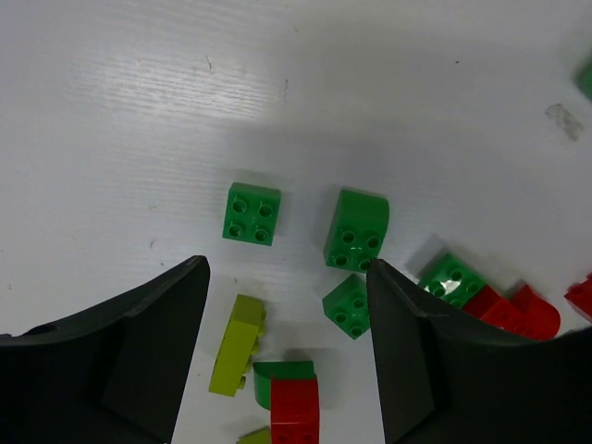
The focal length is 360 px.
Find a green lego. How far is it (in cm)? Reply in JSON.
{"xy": [252, 205], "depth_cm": 21.9}
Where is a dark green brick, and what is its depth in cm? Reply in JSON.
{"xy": [449, 279], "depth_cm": 24.1}
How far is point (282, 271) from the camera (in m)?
0.256
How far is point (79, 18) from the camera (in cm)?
19.8
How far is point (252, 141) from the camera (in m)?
0.224
